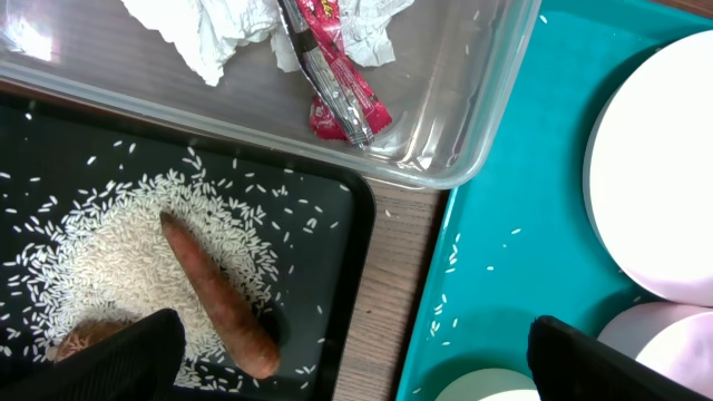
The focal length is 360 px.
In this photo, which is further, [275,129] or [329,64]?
[275,129]

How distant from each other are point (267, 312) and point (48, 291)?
0.15 m

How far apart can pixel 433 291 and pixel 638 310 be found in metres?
0.15

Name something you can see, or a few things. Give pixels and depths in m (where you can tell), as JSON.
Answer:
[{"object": "clear tub", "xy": [468, 133]}, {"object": "orange-brown stick", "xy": [217, 295], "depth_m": 0.230}, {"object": "napkin", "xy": [217, 27], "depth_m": 0.192}, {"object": "wrapper", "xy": [333, 77], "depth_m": 0.195}, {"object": "black tray", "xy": [359, 241], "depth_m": 0.253}, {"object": "brown chunk", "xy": [82, 336], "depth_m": 0.235}]

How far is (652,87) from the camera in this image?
245 mm

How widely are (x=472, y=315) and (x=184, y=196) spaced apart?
0.22 m

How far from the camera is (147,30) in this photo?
0.23 meters

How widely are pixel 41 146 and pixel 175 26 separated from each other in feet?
0.39

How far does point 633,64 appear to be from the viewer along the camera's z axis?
253 millimetres

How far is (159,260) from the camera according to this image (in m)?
0.24

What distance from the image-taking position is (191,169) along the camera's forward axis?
241mm

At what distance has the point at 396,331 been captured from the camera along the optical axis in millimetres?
267

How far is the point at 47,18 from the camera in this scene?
231mm

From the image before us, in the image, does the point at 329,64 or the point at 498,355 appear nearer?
the point at 329,64

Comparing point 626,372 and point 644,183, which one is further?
point 644,183

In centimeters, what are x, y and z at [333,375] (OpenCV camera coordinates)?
(-1.8, 12.4, 25.7)

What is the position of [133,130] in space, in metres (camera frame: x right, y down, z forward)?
(-0.147, -0.046, 0.235)

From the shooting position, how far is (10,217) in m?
0.24
